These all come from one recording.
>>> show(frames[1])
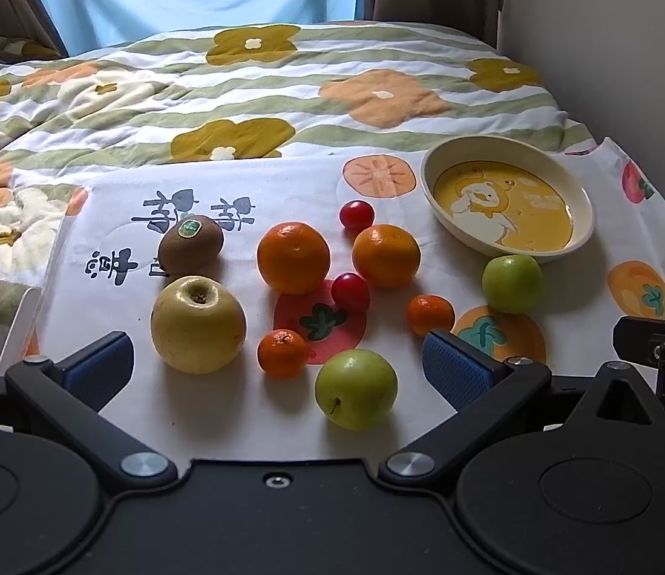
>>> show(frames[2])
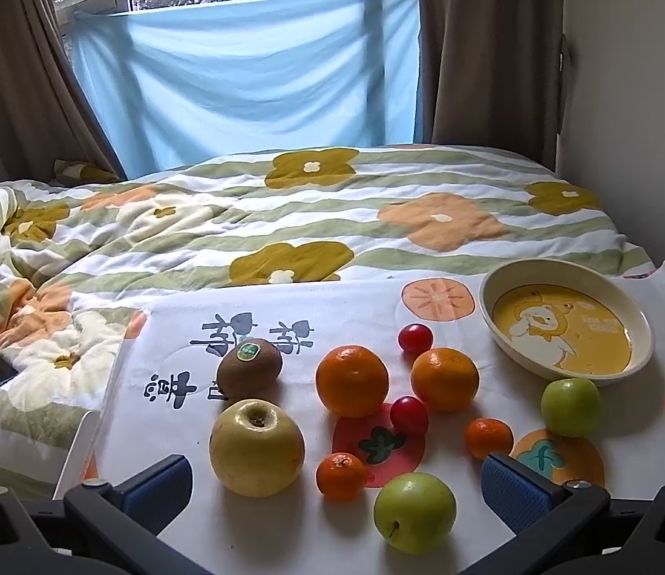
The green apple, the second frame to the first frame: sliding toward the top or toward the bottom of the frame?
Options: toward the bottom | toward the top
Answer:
toward the top
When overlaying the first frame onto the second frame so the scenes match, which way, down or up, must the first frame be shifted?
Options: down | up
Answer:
down
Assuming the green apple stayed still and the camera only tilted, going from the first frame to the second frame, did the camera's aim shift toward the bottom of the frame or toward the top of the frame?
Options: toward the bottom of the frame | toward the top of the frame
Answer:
toward the top of the frame
